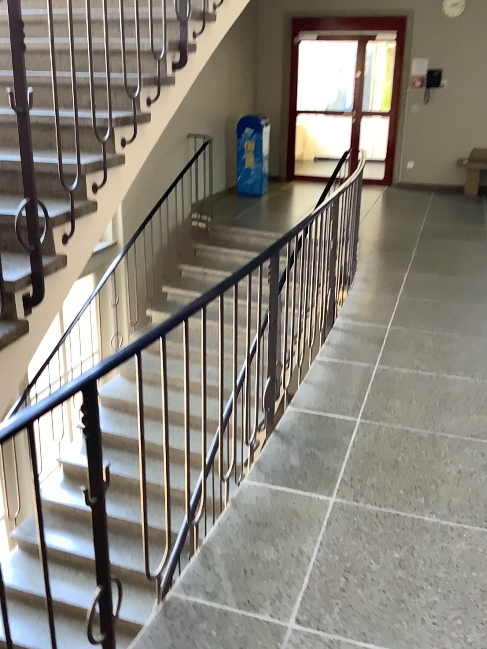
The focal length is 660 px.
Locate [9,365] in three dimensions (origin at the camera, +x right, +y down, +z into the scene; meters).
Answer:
(-0.80, 0.14, 2.26)

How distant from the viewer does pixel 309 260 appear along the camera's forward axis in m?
3.46

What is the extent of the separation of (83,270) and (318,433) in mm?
1332

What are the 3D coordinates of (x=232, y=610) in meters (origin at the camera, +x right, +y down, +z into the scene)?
(-0.03, 0.90, 2.12)

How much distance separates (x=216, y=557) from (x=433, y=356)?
2.16 meters

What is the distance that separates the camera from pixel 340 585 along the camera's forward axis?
7.31 feet

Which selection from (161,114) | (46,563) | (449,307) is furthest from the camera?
(449,307)

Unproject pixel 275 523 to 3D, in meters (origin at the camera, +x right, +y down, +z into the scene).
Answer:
(0.12, 0.75, 2.53)

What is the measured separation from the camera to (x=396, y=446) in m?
3.04

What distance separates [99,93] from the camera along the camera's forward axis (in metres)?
3.04

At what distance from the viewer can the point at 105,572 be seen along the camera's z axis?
1854 mm

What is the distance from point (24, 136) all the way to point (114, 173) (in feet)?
2.86

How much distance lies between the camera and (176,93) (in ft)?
11.1

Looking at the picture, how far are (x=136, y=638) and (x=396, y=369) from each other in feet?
7.55

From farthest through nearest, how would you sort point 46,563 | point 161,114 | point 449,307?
1. point 449,307
2. point 161,114
3. point 46,563

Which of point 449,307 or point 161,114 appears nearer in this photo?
point 161,114

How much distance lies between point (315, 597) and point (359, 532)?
38 cm

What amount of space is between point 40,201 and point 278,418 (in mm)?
1540

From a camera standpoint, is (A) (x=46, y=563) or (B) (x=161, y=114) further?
(B) (x=161, y=114)

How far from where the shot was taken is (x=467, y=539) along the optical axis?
244 cm

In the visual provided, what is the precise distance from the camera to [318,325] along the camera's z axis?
3.75 m

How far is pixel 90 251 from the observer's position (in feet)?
9.03
